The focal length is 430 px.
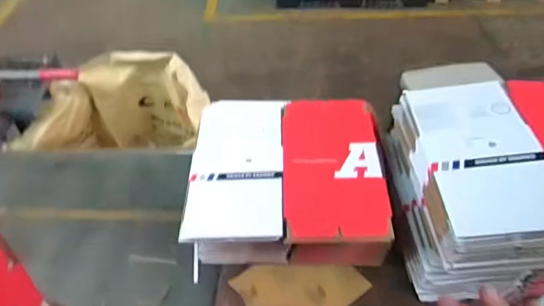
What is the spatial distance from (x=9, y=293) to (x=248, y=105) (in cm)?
65.9

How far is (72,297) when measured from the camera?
0.746 m

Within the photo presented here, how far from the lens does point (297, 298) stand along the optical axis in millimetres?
750

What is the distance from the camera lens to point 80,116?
144.8 cm

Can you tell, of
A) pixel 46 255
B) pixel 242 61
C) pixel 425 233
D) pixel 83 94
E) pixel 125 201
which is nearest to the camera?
pixel 425 233

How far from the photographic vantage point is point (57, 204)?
3.168 ft

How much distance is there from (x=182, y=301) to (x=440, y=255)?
0.439 m

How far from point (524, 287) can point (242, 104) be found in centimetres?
60.9

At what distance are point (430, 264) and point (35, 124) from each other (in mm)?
1228

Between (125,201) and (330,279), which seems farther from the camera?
(125,201)

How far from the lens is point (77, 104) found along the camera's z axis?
4.642 feet

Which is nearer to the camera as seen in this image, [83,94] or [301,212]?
[301,212]

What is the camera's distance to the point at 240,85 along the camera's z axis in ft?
8.255

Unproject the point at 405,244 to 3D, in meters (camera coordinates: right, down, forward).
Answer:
(0.233, 0.162, 0.768)

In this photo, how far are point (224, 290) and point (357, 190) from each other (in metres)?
0.292

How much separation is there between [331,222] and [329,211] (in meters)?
0.021

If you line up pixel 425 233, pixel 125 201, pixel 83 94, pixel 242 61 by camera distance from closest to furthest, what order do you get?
1. pixel 425 233
2. pixel 125 201
3. pixel 83 94
4. pixel 242 61

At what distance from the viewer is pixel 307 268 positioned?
0.785 meters

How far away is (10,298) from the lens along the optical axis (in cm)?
31.3

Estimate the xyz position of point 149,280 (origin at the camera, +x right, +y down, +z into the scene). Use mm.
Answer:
(-230, 237, 778)

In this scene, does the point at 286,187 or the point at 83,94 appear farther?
the point at 83,94

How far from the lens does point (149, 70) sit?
1.424 meters

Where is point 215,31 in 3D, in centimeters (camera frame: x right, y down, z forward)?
(-31.8, -67.1, 241.8)
